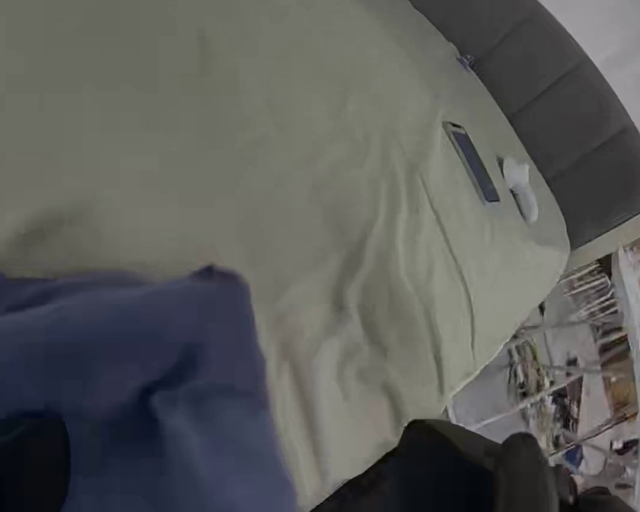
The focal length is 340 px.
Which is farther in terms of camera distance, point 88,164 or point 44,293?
point 88,164

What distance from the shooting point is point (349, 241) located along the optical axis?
269 millimetres

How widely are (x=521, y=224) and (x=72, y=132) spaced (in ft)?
2.15

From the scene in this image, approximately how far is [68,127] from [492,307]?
1.477 feet

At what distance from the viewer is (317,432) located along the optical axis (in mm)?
192

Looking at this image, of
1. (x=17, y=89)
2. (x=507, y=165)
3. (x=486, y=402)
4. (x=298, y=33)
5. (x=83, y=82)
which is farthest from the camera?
(x=486, y=402)

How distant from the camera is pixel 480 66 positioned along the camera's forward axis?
2.351ft

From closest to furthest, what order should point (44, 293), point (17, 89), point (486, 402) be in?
point (44, 293) < point (17, 89) < point (486, 402)

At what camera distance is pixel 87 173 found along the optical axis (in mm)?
163

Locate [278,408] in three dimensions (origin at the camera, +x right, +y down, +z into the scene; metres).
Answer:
(-0.021, 0.088, 0.182)

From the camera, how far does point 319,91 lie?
33.9 cm

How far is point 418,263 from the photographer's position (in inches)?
12.35

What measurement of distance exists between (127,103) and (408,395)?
0.992ft

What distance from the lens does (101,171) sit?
0.17 m

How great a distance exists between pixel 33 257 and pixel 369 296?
225 mm

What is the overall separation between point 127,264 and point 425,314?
241mm

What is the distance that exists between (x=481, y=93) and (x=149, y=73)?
0.73 m

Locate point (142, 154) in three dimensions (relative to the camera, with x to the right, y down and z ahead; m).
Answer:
(-0.111, -0.068, 0.191)

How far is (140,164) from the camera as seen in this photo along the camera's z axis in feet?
0.61

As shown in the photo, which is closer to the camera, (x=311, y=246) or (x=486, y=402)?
(x=311, y=246)

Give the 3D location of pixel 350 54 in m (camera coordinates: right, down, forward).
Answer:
(0.057, -0.283, 0.432)

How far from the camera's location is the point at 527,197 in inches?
23.01

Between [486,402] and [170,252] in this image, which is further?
[486,402]
